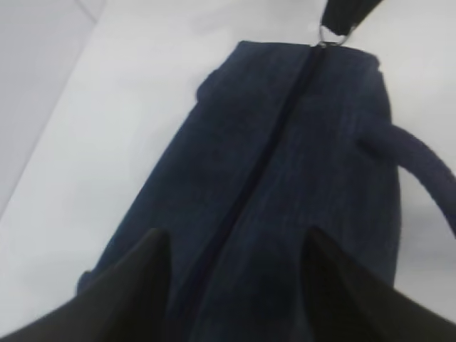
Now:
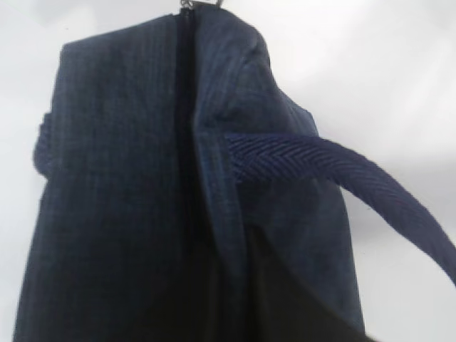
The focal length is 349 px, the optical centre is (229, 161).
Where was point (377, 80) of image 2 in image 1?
[442, 134]
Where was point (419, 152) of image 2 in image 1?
out of view
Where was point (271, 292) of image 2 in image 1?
on the gripper
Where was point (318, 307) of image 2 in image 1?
on the gripper
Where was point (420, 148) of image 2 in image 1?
out of view
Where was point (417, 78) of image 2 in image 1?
out of view
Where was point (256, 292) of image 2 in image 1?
on the gripper
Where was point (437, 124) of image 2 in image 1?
out of view
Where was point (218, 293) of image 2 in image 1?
on the gripper
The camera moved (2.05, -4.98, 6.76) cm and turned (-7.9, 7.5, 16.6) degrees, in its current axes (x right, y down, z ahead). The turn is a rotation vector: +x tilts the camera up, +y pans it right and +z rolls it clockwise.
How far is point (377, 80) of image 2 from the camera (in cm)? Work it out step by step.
Match in image 1: (442, 134)
Lens distortion: small
Without the rotation = (442, 134) rotated by (7.9, -7.5, -16.6) degrees = (367, 37)
Disparity in y = 37 − 80 = -43 px
Pixels from centre = 37 − 161 = -124 px
Depth = (focal length × move down − pixels from centre × move ahead) ÷ disparity = (349 × (-4.98) − (-124) × 6.76) ÷ (-43) = (-1738.02 − (-838.24)) ÷ (-43) = -899.78 ÷ (-43) = 20.9 cm
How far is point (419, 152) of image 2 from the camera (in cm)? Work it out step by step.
Match in image 1: out of view, so can't triangulate
Depth ≈ 19.7 cm
